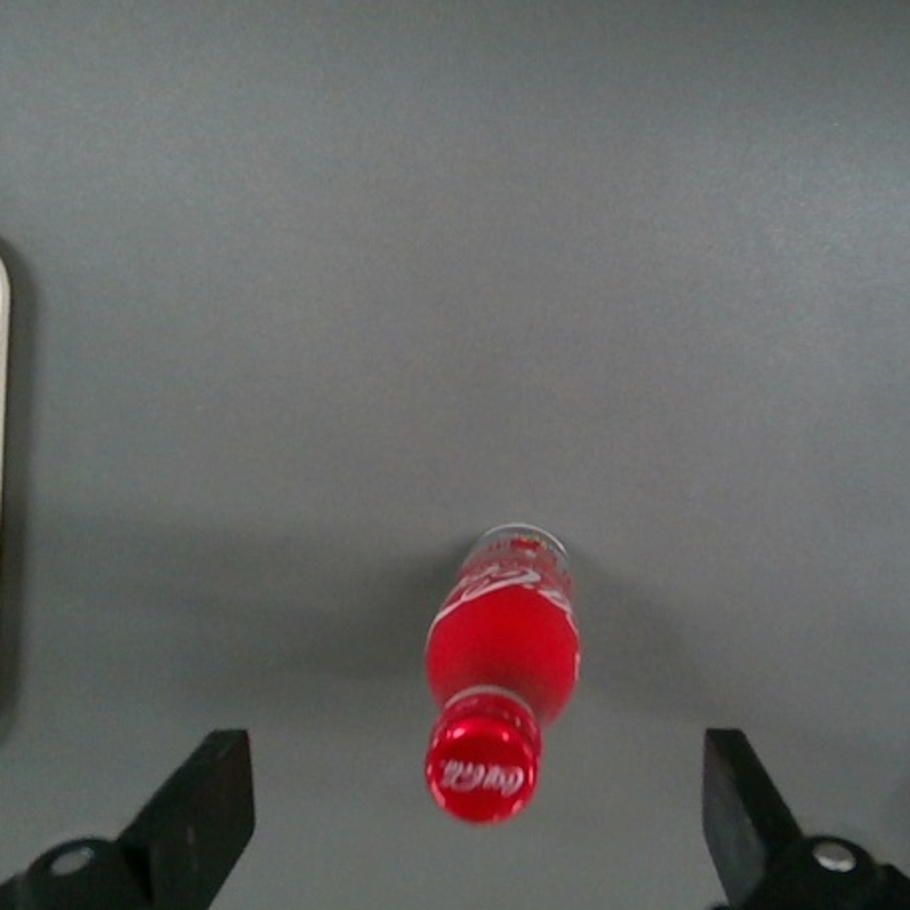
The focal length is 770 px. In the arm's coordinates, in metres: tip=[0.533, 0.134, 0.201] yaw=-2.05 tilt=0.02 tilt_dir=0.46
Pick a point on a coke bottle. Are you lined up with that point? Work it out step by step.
Coke bottle: pixel (501, 649)
Going straight down, the gripper lands at: (493, 616)
Offset right in the picture: about 0.003 m
Offset up in the picture: about -0.008 m
Picture right, in the arm's axes = (cos(yaw), sin(yaw)) = (cos(-2.05), sin(-2.05)) = (-0.461, -0.887)
Picture up, in the arm's axes = (-sin(yaw), cos(yaw)) = (0.887, -0.461)
Move = offset right * picture right + offset up * picture up = 0.003 * (-0.461, -0.887) + (-0.008) * (0.887, -0.461) = (-0.008, 0.001) m
New position = tip + move = (0.533, 0.134) + (-0.008, 0.001) = (0.525, 0.135) m
Length of the move = sqrt((-0.008)^2 + 0.001^2) = 0.008 m
Lined up (within 0.02 m)? 0.008 < 0.02, so yes
